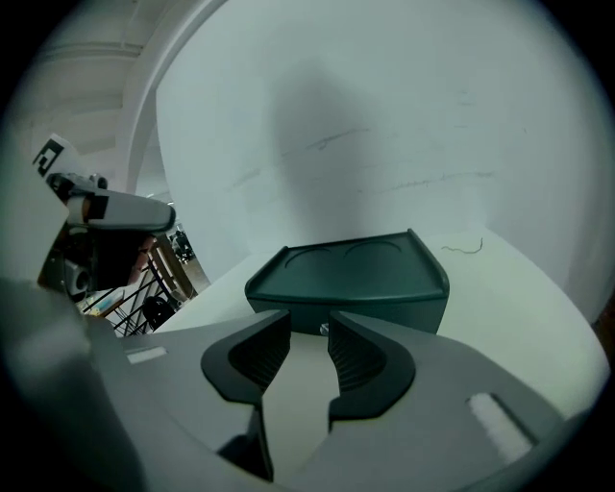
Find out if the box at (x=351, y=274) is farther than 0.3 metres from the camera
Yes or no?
No.
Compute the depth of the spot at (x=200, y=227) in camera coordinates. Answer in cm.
67.7 centimetres.
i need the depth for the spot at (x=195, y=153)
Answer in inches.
19.1 inches.
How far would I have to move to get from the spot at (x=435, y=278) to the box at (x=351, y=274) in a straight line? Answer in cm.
9.8 centimetres.
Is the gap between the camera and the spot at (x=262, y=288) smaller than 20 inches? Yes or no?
Yes.
